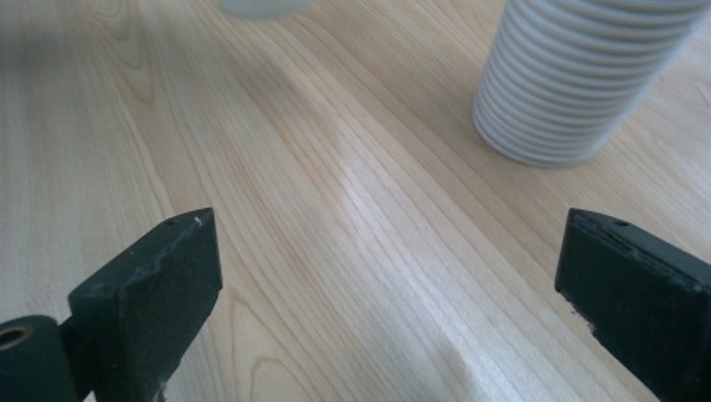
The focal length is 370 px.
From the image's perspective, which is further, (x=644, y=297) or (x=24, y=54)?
(x=24, y=54)

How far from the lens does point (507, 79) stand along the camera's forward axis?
0.170 m

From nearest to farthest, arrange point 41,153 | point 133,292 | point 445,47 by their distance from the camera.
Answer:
1. point 133,292
2. point 41,153
3. point 445,47

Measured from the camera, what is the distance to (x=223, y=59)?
0.804 ft

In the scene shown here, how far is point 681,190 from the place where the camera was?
0.181 meters

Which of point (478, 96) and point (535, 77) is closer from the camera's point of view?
point (535, 77)

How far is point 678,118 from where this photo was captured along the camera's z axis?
20.9 cm

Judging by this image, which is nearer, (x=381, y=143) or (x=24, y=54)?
(x=381, y=143)

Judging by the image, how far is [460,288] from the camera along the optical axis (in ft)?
0.508

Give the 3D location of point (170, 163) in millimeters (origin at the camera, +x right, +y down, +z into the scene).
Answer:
(-99, -20, 196)

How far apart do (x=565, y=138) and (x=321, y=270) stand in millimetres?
130

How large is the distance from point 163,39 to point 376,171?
19.2 centimetres

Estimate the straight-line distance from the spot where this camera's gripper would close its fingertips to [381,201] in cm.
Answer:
6.8

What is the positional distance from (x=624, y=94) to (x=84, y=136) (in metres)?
0.275

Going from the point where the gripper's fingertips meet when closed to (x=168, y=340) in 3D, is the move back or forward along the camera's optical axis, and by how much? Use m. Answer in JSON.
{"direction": "back", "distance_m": 0.042}

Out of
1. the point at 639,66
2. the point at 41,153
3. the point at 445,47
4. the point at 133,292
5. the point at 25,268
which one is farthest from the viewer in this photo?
the point at 445,47

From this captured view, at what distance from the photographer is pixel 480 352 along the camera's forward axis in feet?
0.462

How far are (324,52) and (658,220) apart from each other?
0.212 m

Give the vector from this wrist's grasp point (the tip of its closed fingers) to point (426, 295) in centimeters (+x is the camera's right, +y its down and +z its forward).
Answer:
(2.1, 3.4, 4.1)

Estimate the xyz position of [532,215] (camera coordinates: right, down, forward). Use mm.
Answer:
(85, 7, 174)

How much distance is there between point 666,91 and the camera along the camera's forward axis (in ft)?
0.727

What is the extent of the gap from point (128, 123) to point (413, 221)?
17.5cm

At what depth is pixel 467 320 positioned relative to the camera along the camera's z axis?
14.7 cm

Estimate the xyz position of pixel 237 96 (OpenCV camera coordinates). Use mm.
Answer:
(-72, -64, 224)

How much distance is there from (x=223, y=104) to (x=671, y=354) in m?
0.224

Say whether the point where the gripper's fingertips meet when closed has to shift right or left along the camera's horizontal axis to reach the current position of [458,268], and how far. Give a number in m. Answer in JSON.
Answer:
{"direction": "right", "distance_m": 0.037}

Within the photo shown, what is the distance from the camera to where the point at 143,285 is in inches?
2.48
